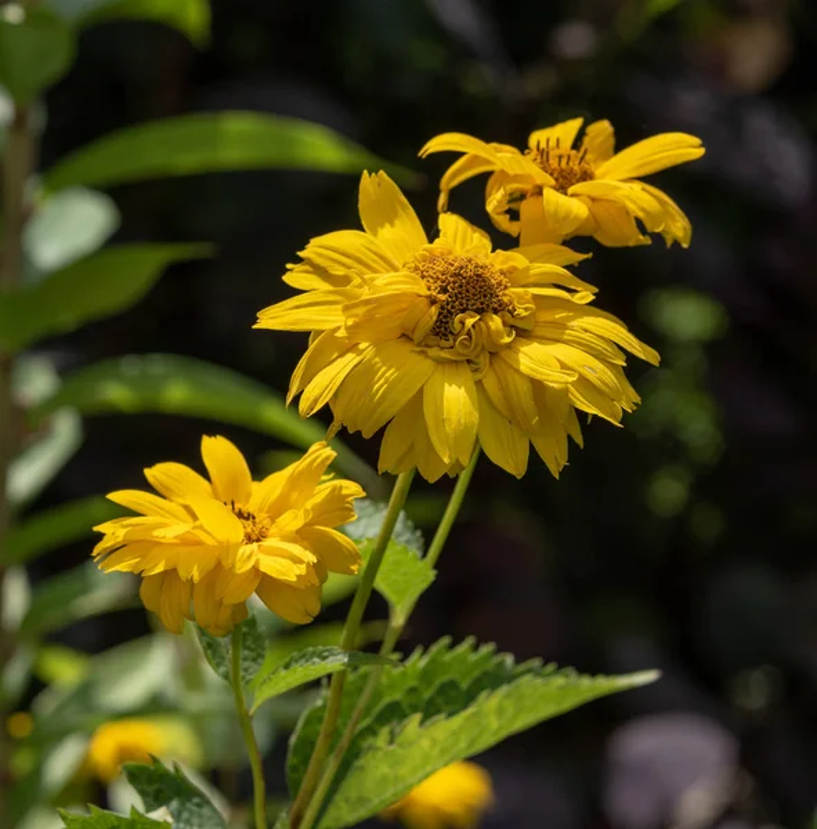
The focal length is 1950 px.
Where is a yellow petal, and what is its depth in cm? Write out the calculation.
Location: (651, 156)
Edges: (596, 172), (700, 141)
Size in pixels = √((700 − 596)² + (172 − 141)²) = 109 px
Physical size ≈ 2.0 cm
Depth = focal length × physical size / size in pixels = 1950 × 2.0 / 109 = 35.8 cm
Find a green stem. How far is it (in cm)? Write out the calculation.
Location: (350, 644)
Edges: (295, 826), (405, 473)
Size in pixels = √((405 − 295)² + (826 − 473)²) = 370 px
Physical size ≈ 6.5 cm
Depth = focal length × physical size / size in pixels = 1950 × 6.5 / 370 = 34.3 cm
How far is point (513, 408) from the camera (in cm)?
31.9
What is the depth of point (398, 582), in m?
0.361
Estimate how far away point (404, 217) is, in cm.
35.2
